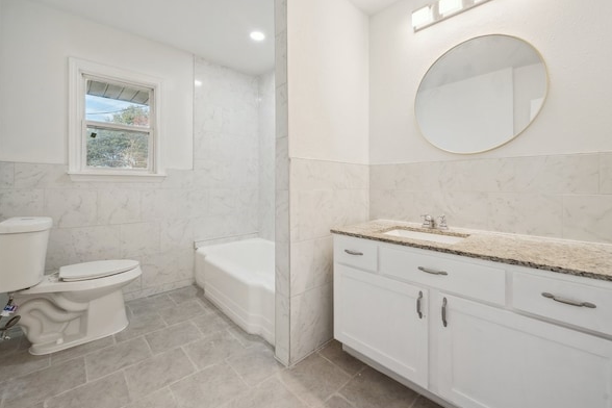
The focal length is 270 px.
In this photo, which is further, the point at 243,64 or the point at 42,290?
the point at 243,64

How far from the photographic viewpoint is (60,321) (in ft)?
6.25

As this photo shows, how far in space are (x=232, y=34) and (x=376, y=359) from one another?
9.58ft

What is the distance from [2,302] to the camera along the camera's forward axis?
2.08 metres

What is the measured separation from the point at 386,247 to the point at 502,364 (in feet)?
2.17

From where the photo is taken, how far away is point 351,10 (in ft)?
6.67

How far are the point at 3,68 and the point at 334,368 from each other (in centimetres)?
319

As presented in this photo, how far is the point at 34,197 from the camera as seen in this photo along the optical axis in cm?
219

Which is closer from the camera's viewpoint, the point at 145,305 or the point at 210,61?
the point at 145,305

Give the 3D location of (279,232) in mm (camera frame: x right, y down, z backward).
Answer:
(-165, 181, -1700)

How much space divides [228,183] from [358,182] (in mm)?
1775

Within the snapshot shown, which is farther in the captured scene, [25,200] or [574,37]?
[25,200]

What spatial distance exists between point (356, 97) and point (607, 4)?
1.35m

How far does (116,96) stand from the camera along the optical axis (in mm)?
2640

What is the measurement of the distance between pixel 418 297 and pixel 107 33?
130 inches

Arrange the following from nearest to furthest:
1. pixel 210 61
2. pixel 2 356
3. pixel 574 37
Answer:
pixel 574 37 → pixel 2 356 → pixel 210 61

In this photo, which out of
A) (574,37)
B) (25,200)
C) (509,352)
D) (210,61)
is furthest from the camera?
(210,61)

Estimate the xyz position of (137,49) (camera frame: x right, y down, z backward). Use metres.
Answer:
(-1.61, -1.49, -2.63)

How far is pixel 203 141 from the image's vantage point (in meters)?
3.05

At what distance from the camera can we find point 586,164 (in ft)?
4.25

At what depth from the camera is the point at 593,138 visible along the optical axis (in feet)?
4.21

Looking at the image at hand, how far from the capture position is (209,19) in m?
2.36

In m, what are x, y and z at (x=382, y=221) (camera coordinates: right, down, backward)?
(0.60, 0.14, -2.08)
